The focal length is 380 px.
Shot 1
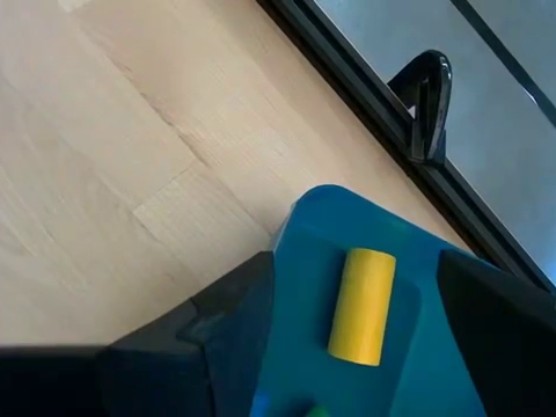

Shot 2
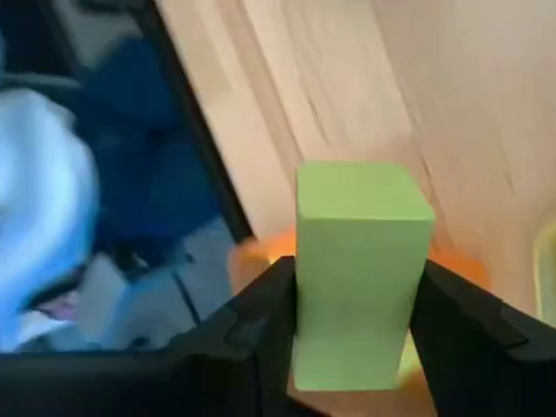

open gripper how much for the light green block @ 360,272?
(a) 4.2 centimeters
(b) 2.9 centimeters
b
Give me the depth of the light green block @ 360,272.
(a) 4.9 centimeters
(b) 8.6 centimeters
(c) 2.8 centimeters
b
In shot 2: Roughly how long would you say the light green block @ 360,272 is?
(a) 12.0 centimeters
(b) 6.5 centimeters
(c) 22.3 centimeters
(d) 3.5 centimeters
b
